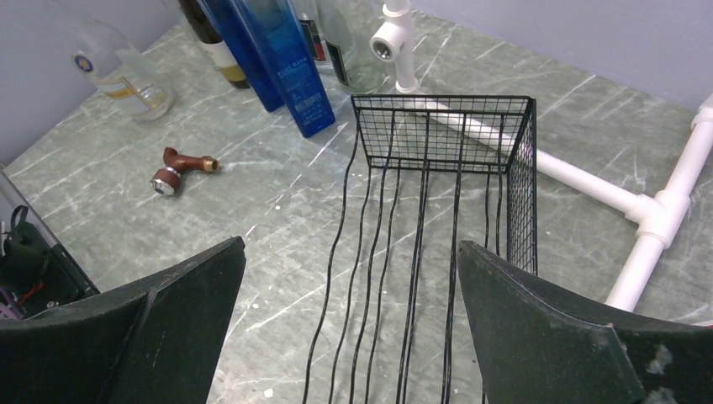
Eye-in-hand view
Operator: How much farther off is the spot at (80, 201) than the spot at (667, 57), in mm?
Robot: roughly 139 mm
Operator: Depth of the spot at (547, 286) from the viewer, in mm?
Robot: roughly 92 mm
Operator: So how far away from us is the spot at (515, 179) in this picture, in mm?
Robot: roughly 488 mm
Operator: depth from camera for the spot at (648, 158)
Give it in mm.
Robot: roughly 478 mm
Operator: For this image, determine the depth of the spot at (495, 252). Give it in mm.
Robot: roughly 456 mm
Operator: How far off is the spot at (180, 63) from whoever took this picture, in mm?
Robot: roughly 727 mm
